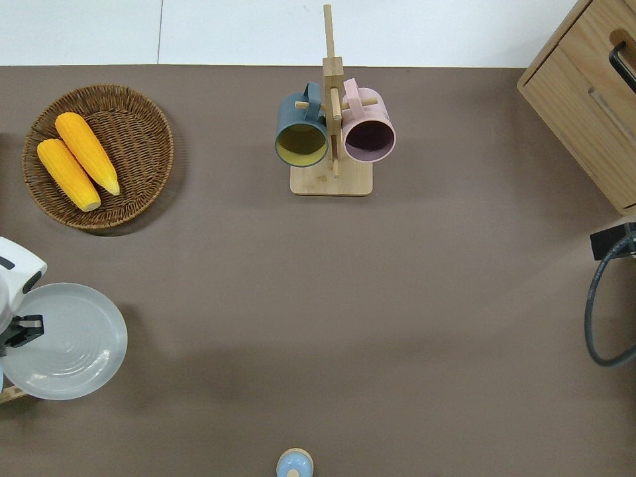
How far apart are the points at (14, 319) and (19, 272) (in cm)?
8.2
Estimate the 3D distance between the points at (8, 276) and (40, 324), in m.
0.130
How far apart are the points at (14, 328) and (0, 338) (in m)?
0.027
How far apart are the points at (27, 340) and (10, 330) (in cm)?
7.8
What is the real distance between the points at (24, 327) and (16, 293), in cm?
11.5
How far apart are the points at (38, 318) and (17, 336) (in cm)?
4.8
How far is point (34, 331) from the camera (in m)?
0.613
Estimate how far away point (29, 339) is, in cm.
62.4
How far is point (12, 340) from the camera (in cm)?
62.9
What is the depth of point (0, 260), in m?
0.524
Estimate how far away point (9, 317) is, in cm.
51.8
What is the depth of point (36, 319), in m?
0.620
